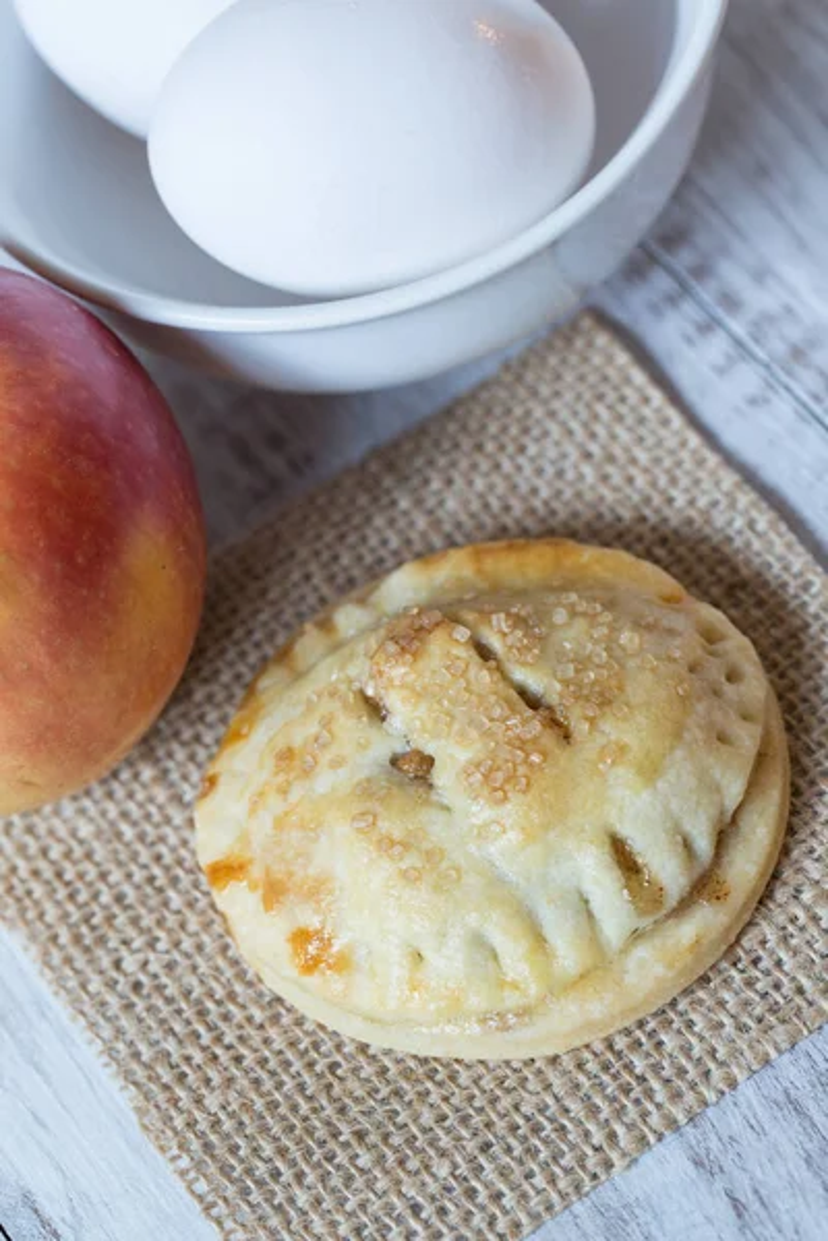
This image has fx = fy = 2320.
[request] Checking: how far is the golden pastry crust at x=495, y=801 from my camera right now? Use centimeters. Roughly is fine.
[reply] 30 cm
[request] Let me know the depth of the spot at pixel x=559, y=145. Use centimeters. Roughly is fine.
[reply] 31 cm
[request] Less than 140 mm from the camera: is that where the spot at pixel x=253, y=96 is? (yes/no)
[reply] no
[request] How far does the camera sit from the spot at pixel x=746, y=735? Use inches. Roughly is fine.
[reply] 12 in
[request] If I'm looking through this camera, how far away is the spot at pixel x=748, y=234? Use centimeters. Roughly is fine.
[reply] 36 cm
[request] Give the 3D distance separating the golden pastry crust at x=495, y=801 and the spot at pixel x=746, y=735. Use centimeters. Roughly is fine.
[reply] 4 cm
